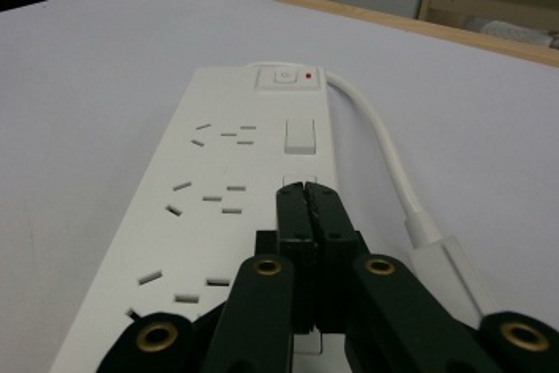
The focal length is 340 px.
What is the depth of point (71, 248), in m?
0.154
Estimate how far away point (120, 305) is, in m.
0.107
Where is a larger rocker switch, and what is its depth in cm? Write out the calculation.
Position in the image: (299, 136)
Endpoints: (286, 136), (315, 136)
Span in pixels = 315 - 286 = 29 px
Real span ≈ 1.4 cm
Depth = focal length × real span / span in pixels = 340 × 1.4 / 29 = 16.4 cm
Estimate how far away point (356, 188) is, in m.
0.176
